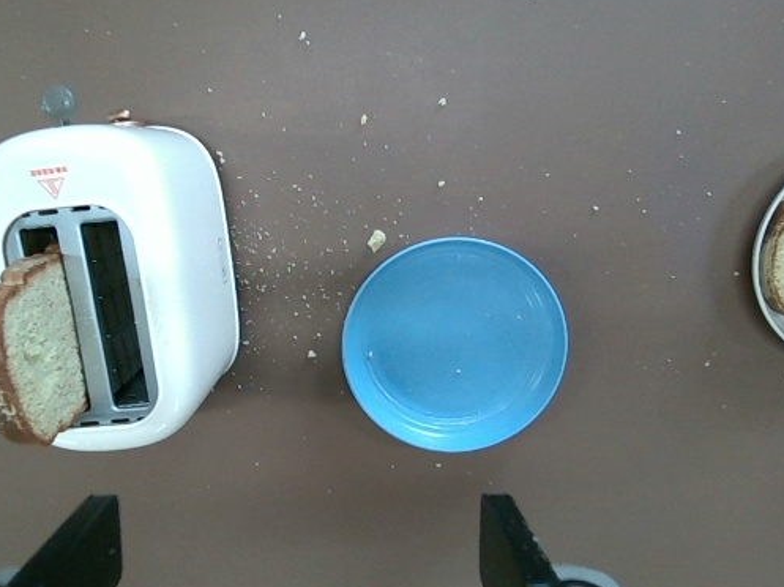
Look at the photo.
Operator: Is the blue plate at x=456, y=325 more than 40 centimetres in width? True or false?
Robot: False
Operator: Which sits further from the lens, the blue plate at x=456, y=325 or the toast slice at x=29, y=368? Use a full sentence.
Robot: Between the toast slice at x=29, y=368 and the blue plate at x=456, y=325, the greater distance from the camera belongs to the blue plate.
